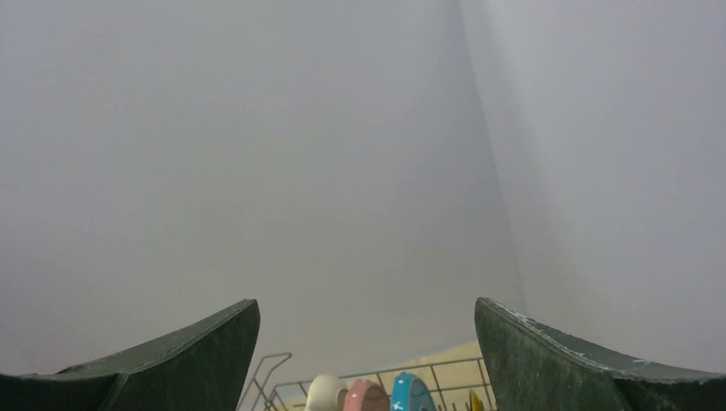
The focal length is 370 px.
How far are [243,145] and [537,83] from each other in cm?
53.8

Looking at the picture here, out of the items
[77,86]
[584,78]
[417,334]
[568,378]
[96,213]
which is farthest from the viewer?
[417,334]

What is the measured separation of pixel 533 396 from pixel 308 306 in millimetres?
832

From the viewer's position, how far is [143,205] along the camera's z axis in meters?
0.771

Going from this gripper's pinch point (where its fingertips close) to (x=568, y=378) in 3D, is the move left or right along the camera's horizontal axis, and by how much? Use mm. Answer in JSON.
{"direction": "right", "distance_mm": 44}

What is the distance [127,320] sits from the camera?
2.839ft

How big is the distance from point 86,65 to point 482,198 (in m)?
0.818

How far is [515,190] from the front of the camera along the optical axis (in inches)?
28.66

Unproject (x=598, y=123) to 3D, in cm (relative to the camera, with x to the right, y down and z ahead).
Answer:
(25.0, -9.4, 40.2)

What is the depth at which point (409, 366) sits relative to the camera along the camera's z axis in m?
0.924

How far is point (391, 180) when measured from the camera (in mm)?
786

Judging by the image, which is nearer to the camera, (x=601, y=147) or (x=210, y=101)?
(x=601, y=147)

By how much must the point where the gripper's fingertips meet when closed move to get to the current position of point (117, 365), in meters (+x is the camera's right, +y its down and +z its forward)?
(-0.048, -0.005, -0.073)

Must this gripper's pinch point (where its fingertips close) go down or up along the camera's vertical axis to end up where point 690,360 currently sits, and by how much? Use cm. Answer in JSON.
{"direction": "down", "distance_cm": 11.4}

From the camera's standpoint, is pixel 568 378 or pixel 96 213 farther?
pixel 96 213

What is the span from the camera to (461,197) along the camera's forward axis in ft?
2.659

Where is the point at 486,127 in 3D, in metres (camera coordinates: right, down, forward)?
(0.240, -0.170, 0.761)

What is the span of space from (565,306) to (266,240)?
60.8cm

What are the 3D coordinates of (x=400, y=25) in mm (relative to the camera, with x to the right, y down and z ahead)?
(57, -342, 685)

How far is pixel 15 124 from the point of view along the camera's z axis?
702mm

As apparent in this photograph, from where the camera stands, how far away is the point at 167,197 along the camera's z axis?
76.8 centimetres

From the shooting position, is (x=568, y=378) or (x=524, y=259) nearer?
(x=568, y=378)

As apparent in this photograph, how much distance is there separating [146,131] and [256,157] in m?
0.214

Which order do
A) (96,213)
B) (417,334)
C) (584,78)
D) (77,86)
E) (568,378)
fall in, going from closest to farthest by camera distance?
1. (568,378)
2. (584,78)
3. (77,86)
4. (96,213)
5. (417,334)

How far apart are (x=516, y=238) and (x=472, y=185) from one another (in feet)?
0.524

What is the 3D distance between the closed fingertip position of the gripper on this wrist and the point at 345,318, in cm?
79.1

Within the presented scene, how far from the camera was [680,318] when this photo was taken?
0.365m
